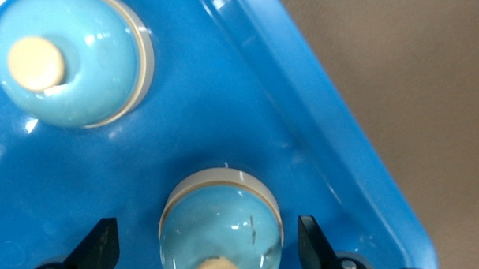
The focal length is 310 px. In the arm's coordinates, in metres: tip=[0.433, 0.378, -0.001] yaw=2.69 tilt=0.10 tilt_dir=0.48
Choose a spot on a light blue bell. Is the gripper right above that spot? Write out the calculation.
Light blue bell: at (221, 232)
Where the gripper would land: (208, 222)
Gap right in the picture ≈ 0.009 m
Gap up in the picture ≈ 0.013 m, after correcting for the viewing angle (in raw pixels, the point is below the landing spot)
Picture right, in the arm's axes = (cos(yaw), sin(yaw)) = (cos(2.69), sin(2.69)) = (-0.900, 0.436)
Picture up, in the arm's axes = (-sin(yaw), cos(yaw)) = (-0.436, -0.900)
Move = gap right × picture right + gap up × picture up = 0.009 × (-0.900, 0.436) + 0.013 × (-0.436, -0.900) = (-0.014, -0.008) m
Target = tip + move = (0.433, 0.378) + (-0.014, -0.008) = (0.419, 0.370) m
Distance to move = √((-0.014)² + (-0.008)²) = 0.016 m
Lined up (within 0.02 m)? 0.016 < 0.02, so yes
